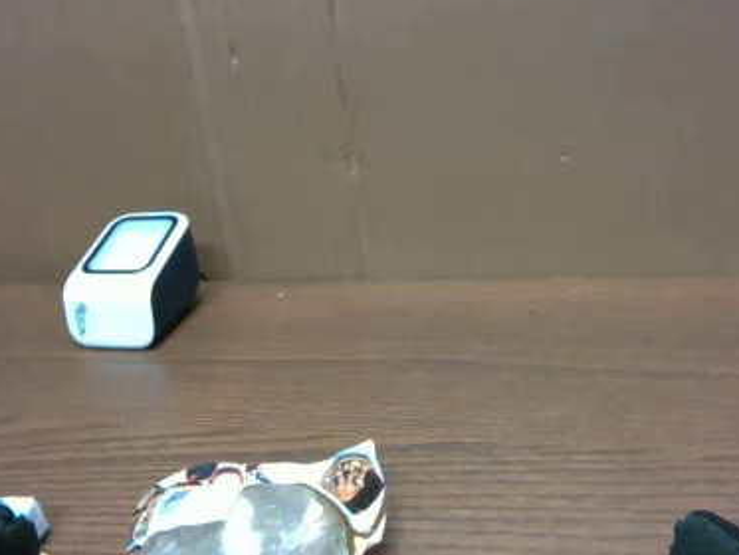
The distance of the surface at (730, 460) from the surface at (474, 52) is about 14.5 inches.
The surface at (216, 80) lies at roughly 24.0 inches from the camera.
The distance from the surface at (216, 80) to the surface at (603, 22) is 13.4 inches.
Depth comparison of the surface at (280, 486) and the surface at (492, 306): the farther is the surface at (492, 306).
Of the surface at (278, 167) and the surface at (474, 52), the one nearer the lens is the surface at (474, 52).
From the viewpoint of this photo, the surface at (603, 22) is 20.4 inches away.
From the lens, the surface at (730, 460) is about 14.1 inches away.
